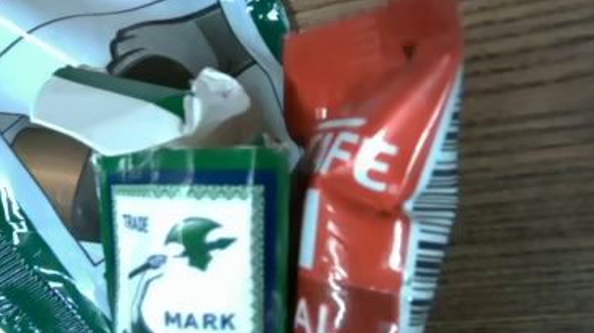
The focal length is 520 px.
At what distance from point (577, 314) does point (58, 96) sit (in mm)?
109

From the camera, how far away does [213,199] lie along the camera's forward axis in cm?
6.0

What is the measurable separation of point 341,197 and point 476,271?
0.204ft

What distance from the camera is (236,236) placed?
6.0 cm

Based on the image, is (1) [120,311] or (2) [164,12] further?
(2) [164,12]

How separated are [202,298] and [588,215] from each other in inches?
3.22

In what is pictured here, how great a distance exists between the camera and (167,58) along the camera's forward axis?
0.093 metres

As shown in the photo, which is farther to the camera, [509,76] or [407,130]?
[509,76]

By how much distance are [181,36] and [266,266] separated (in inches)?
2.01

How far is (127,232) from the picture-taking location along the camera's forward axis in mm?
61

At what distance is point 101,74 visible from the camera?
0.084 meters

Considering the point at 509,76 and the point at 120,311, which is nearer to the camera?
the point at 120,311

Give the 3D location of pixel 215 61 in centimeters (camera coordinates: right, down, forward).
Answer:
(-1.5, -1.9, 9.4)

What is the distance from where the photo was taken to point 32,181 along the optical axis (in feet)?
0.309

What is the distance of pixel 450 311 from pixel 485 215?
22 millimetres

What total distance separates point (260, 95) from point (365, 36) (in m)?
0.030

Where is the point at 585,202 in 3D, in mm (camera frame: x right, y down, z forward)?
(55, 7, 106)

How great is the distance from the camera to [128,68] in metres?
0.091

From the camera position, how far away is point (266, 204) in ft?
0.200

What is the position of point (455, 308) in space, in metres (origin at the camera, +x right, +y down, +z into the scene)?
(0.033, 0.030, 0.113)

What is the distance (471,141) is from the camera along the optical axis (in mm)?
105
